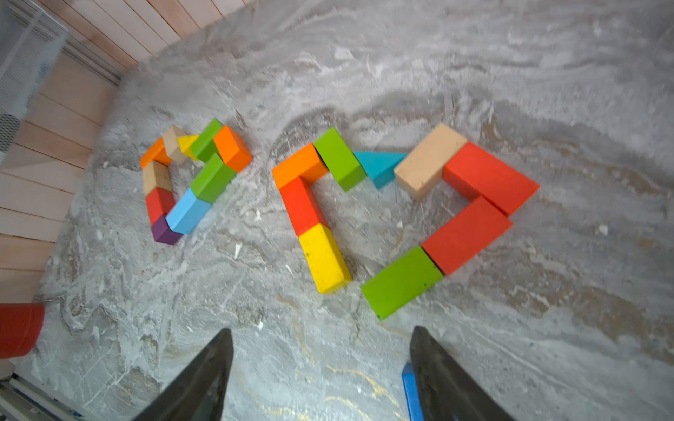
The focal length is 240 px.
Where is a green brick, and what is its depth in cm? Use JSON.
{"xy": [211, 180], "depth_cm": 33.4}
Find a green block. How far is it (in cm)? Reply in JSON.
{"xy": [410, 275], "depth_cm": 19.3}
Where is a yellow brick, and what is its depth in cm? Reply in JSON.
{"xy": [328, 269], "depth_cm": 22.3}
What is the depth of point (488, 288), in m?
0.193
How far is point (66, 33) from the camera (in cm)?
52.6
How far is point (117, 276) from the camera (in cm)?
40.3
